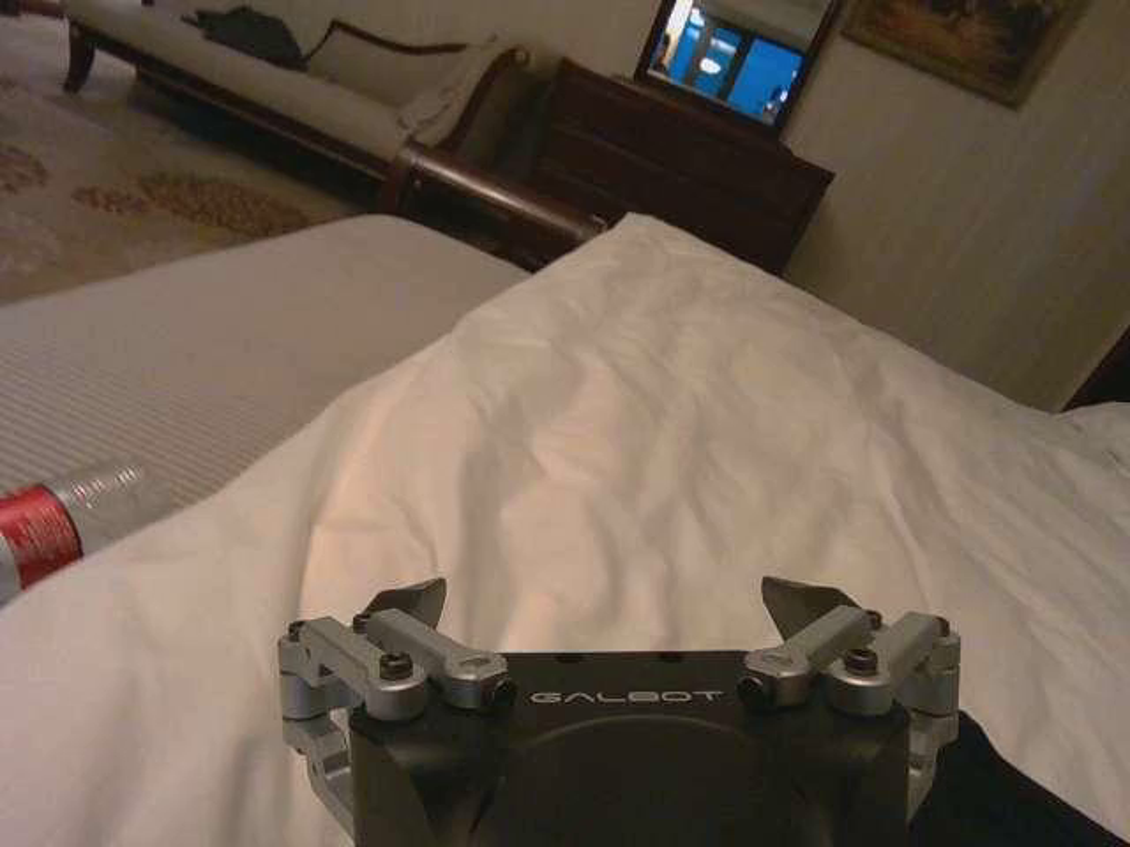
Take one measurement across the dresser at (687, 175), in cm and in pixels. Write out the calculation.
Actual size ~ 109.1 cm
Edges: (548, 124), (810, 220)
Size in the image = sqrt((810 - 548)**2 + (220 - 124)**2) = 279 px
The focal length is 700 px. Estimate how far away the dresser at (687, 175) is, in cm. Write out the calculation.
Distance = focal length * actual size / size in the image = 700 * 109.1 / 279 = 273.7 cm
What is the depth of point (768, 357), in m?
0.851
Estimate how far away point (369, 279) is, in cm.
108.5
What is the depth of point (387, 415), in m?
0.462
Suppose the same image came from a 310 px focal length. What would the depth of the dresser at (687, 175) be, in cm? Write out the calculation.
Distance = focal length * actual size / size in the image = 310 * 109.1 / 279 = 121.2 cm
